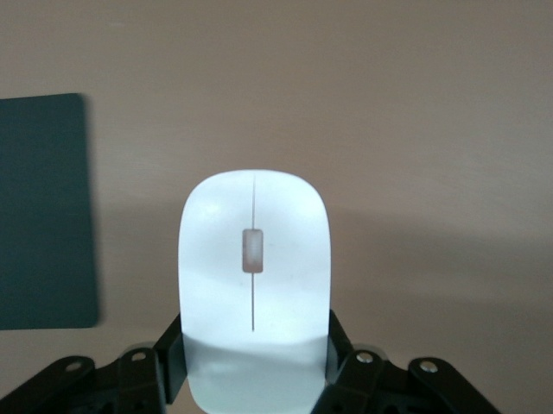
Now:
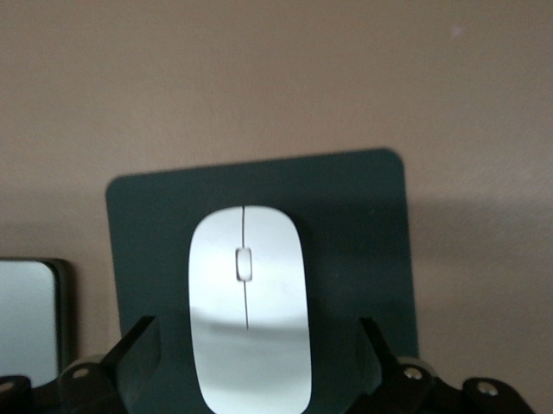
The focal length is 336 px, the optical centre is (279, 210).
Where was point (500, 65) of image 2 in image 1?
[139, 44]
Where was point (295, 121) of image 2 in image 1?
[23, 75]
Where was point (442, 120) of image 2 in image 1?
[106, 76]
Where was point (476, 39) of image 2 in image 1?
[126, 28]
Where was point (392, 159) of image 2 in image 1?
[77, 98]
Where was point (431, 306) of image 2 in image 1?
[99, 188]
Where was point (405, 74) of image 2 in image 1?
[86, 48]
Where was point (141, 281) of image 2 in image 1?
out of view
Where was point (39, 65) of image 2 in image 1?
out of view
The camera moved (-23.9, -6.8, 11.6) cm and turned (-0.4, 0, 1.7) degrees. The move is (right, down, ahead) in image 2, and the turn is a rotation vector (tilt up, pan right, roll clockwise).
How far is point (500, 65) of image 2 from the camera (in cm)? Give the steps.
In image 1: (139, 44)
Lens distortion: small
Corrected for the turn = (139, 44) rotated by (0.4, 0, -1.7) degrees = (134, 45)
Parallax in x = 134 − 500 = -366 px
Pixels from centre = 134 − 279 = -145 px
Depth = (focal length × move right − pixels from centre × move ahead) ÷ parallax = (336 × (-23.9) − (-145) × 11.6) ÷ (-366) = (-8030.4 − (-1682)) ÷ (-366) = -6348.4 ÷ (-366) = 17.3 cm
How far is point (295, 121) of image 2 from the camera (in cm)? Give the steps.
In image 1: (23, 75)
Lens distortion: small
Corrected for the turn = (23, 75) rotated by (0.4, 0, -1.7) degrees = (18, 80)
Parallax in x = 18 − 295 = -277 px
Pixels from centre = 18 − 279 = -261 px
Depth = (focal length × move right − pixels from centre × move ahead) ÷ parallax = (336 × (-23.9) − (-261) × 11.6) ÷ (-277) = (-8030.4 − (-3027.6)) ÷ (-277) = -5002.8 ÷ (-277) = 18.1 cm
